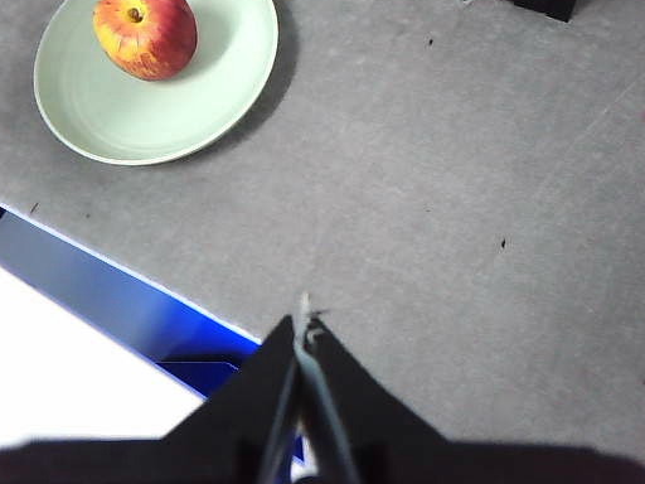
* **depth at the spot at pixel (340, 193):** 40.6 centimetres
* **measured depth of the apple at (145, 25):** 39.3 centimetres
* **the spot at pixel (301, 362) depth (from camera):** 11.1 centimetres
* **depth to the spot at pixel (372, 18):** 44.6 centimetres
